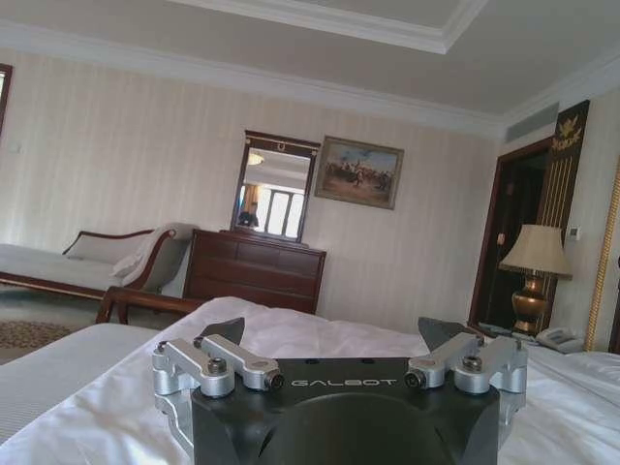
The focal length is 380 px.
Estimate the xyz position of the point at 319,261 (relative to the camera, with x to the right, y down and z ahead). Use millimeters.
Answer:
(69, 199, 3259)

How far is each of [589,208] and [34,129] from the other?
15.179ft

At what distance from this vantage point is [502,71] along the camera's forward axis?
9.482 ft

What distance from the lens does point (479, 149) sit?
12.349 ft

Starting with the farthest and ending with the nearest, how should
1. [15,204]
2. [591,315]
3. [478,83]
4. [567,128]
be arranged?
[15,204] > [478,83] > [567,128] > [591,315]

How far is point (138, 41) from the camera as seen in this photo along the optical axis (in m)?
3.460

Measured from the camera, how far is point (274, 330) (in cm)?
135.9

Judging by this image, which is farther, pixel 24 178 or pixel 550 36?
pixel 24 178

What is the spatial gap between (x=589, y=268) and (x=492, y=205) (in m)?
1.410

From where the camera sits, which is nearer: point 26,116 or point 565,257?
point 565,257

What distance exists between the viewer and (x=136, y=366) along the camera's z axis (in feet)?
2.683

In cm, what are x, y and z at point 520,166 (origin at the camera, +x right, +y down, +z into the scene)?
(193.5, -66.1, 351.0)

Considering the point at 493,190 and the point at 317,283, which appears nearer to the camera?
the point at 317,283

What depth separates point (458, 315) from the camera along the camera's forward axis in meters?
3.750

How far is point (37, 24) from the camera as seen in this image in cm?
349.7

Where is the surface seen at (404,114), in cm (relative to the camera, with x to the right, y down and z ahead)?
(91.4, -120.4, 373.7)

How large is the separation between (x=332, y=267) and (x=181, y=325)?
261.4 centimetres

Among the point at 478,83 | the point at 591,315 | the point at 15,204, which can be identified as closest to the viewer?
the point at 591,315

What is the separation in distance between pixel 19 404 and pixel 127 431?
0.555 meters

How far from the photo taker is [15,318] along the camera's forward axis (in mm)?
2710

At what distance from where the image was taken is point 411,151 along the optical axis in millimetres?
3744

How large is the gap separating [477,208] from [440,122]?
36.38 inches

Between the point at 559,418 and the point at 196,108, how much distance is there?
3.616 metres
